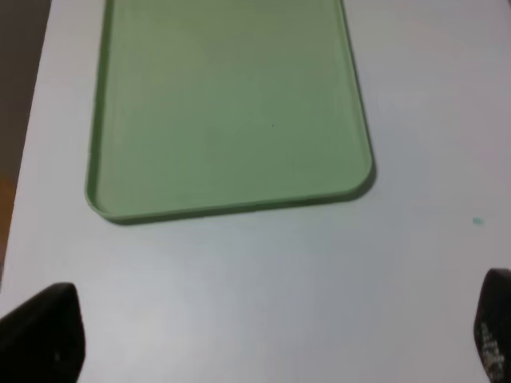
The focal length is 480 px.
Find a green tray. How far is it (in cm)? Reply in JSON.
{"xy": [104, 192], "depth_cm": 46.3}
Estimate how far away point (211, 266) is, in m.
0.420
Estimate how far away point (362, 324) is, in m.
0.386
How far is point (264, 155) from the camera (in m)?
0.466
